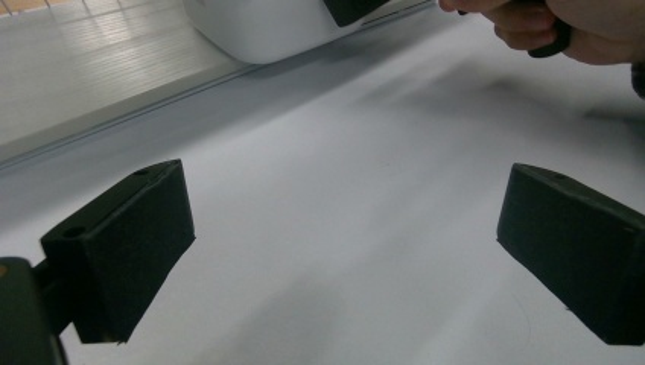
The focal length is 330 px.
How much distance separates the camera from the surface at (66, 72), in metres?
Approx. 0.211 metres
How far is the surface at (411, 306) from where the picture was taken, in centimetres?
Approx. 14.2 centimetres
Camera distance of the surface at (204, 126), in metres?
Approx. 0.208 metres
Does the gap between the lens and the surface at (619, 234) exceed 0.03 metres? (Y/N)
Y
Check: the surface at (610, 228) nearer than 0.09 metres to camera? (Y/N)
Y
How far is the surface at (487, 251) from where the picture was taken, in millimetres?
Approx. 162 millimetres
